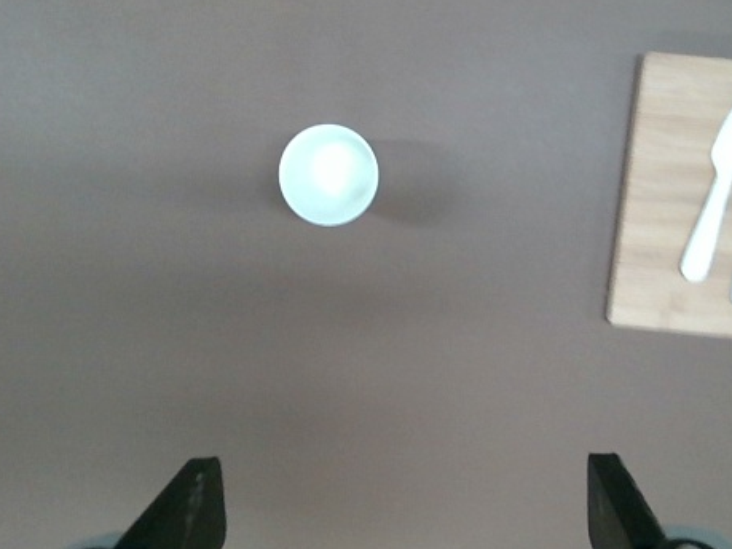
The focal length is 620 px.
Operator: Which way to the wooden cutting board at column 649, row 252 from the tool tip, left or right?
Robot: Right
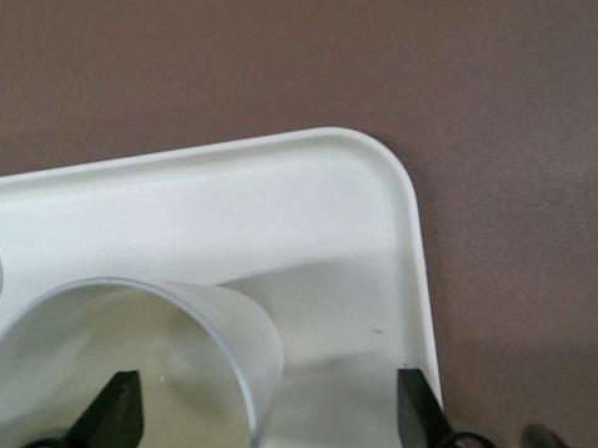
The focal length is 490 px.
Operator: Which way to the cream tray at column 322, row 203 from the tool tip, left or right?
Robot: Right
